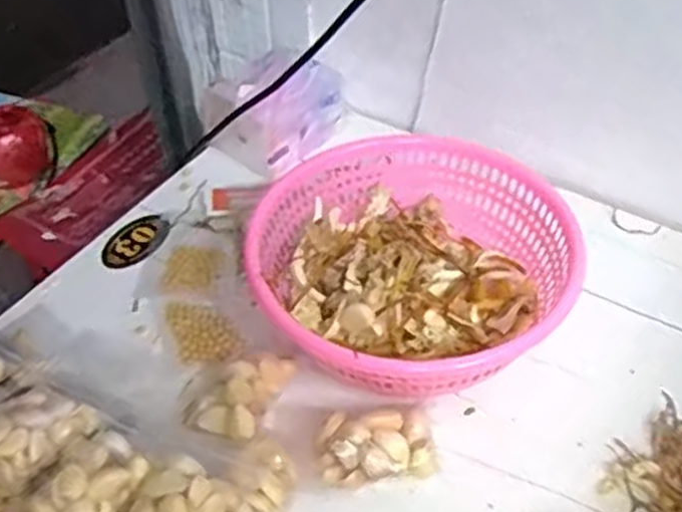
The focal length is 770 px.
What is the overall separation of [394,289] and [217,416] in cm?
17.1

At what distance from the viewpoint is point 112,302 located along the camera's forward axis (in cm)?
67.3

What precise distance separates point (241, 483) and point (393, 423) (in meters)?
0.117

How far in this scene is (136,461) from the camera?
1.636 feet

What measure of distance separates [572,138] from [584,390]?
264 millimetres

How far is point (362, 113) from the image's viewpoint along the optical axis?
0.817m

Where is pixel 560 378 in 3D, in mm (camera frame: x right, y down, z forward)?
(173, 97, 594)

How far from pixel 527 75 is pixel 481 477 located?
38.3 cm

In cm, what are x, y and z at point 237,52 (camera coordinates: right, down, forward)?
(-11.9, -23.3, 91.4)

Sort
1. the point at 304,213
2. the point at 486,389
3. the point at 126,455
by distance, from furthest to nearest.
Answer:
the point at 304,213
the point at 486,389
the point at 126,455

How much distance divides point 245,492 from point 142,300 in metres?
0.244

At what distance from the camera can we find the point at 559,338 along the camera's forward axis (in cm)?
62.2

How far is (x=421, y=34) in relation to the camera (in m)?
0.749

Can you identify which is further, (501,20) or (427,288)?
(501,20)

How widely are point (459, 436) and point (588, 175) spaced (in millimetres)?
316

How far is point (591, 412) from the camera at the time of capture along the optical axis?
1.875 ft

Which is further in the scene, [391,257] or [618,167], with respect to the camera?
[618,167]

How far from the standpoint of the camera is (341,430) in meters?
0.531

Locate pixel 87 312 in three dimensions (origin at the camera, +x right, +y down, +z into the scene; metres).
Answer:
(-0.218, 0.050, 0.666)

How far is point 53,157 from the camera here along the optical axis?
48.54 inches

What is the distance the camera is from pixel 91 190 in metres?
1.154

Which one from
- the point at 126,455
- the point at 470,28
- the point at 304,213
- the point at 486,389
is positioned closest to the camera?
the point at 126,455
